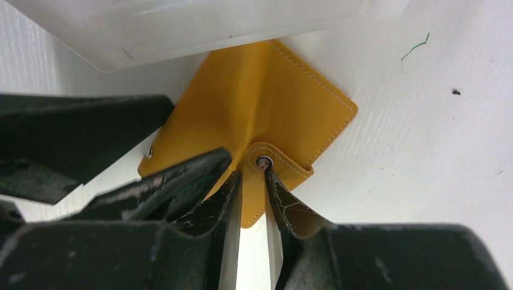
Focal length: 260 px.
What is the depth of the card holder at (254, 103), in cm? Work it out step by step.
Real size ~ 8.4 cm
Edges: (185, 90), (305, 179)
Size in pixels = sqrt((305 - 185)**2 + (179 - 90)**2) = 149 px
Distance from the camera = focal length * real size / size in pixels = 260 * 8.4 / 149 = 14.7 cm
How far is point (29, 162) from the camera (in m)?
0.100
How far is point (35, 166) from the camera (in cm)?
10.4
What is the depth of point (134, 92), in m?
0.142
